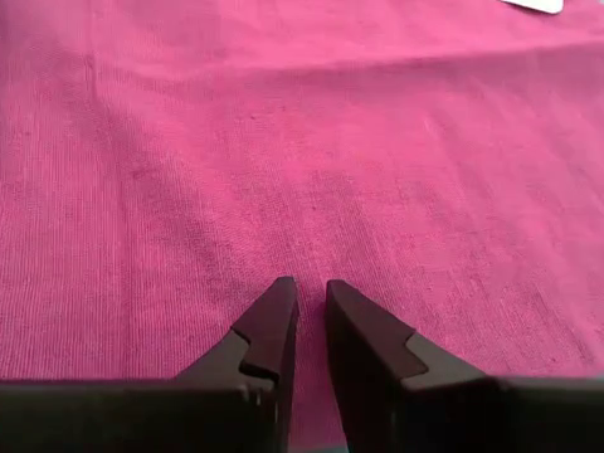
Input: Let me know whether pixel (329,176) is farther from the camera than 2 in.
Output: yes
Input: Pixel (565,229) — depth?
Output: Depth: 14.9 cm.
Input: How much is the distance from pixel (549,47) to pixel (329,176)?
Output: They're about 12.7 cm apart.
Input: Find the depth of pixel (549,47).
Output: Maybe 18.7 cm.
